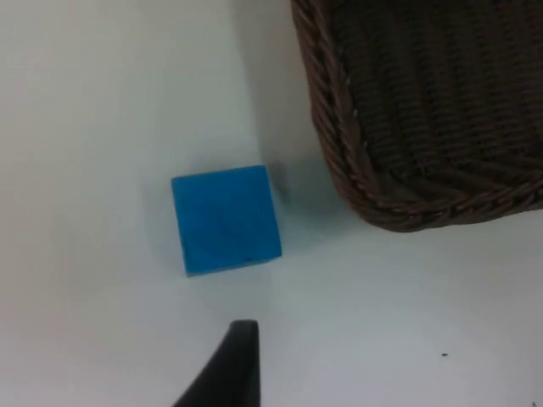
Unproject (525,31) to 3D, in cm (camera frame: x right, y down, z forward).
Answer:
(16.7, -12.1, 35.0)

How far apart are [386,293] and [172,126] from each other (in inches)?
6.40

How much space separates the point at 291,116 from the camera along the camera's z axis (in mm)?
326

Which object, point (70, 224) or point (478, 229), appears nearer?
point (70, 224)

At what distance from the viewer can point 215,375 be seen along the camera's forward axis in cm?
9.0

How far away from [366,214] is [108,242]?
0.144 meters

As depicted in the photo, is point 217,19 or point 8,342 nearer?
point 8,342

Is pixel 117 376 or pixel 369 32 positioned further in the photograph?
pixel 369 32

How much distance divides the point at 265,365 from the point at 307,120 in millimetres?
150

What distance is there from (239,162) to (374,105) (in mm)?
90

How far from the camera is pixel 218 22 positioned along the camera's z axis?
332 mm

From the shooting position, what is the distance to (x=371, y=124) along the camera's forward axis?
0.318 metres

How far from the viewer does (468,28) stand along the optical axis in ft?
1.128

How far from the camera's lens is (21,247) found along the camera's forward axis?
286 millimetres

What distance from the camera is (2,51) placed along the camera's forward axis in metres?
0.307

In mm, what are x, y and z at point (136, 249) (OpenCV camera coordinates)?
(-78, 21, 295)

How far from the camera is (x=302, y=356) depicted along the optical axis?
0.297 metres

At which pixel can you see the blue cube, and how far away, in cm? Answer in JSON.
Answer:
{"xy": [226, 219], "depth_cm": 25.9}
